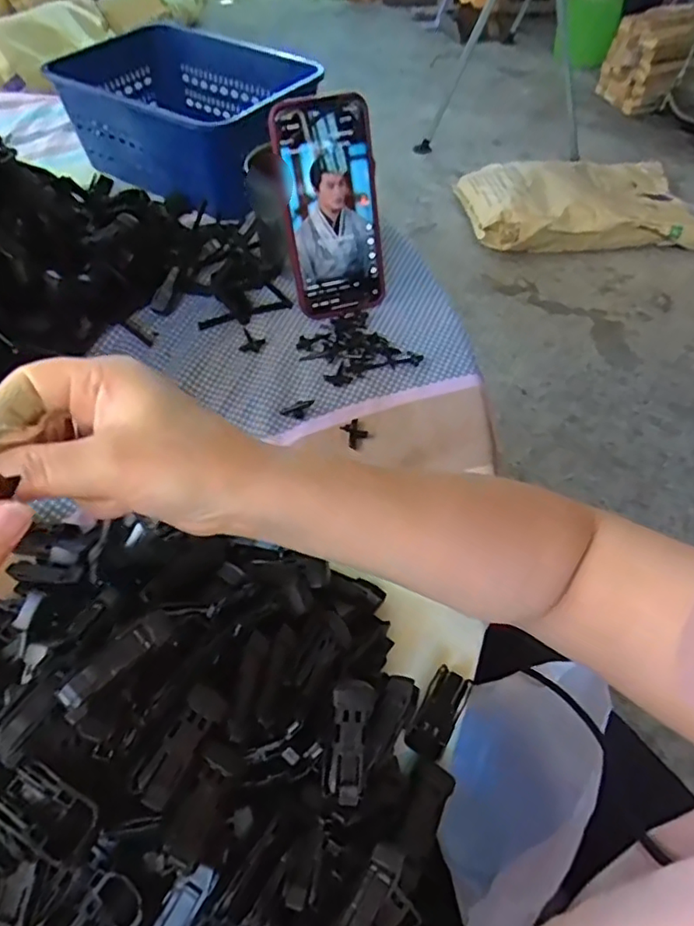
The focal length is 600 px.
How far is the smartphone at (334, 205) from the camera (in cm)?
48.2
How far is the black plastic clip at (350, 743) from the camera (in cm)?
25.9
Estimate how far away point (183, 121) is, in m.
0.596
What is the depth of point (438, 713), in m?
0.312
